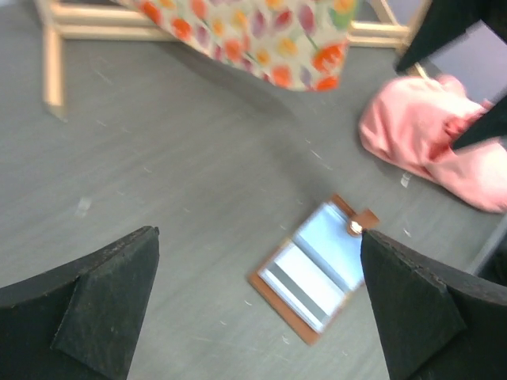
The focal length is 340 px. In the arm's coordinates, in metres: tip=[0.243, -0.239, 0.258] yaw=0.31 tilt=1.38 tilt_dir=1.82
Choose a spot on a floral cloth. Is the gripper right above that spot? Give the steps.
Floral cloth: at (280, 39)
Where the gripper would land: (197, 318)
Error right in the picture ≈ 0.052 m
Error up in the picture ≈ 0.280 m
Picture right, in the arm's axes = (cos(yaw), sin(yaw)) = (cos(0.31), sin(0.31)) = (0.952, 0.305)
Picture up, in the arm's axes = (-sin(yaw), cos(yaw)) = (-0.305, 0.952)
Move = error right × picture right + error up × picture up = 0.052 × (0.952, 0.305) + 0.280 × (-0.305, 0.952) = (-0.036, 0.282) m
Goal = tip + move = (0.243, -0.239) + (-0.036, 0.282) = (0.207, 0.043) m
Length of the move = √((-0.036)² + 0.282²) = 0.284 m
Lined up (within 0.02 m)? 0.284 ≥ 0.02, so no
